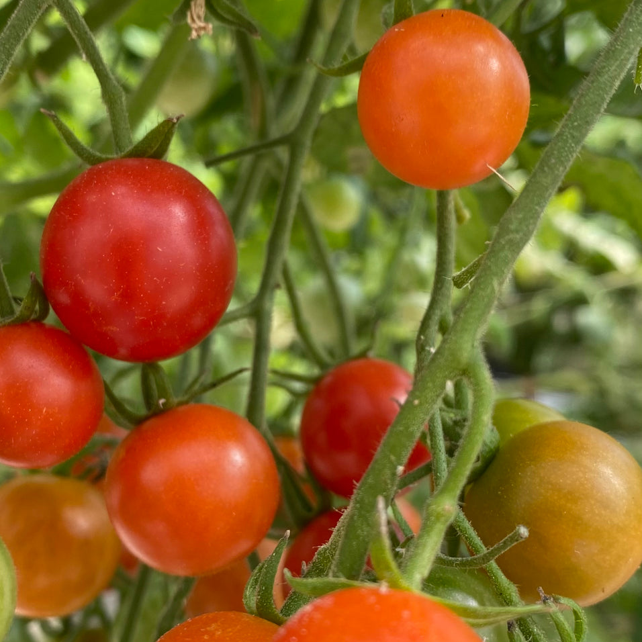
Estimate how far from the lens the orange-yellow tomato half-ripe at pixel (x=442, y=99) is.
approx. 18.3 cm
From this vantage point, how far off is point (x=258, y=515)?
approx. 21.5 cm
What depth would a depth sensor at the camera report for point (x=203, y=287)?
approx. 20.4 cm
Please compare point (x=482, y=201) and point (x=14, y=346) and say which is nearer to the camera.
point (x=14, y=346)
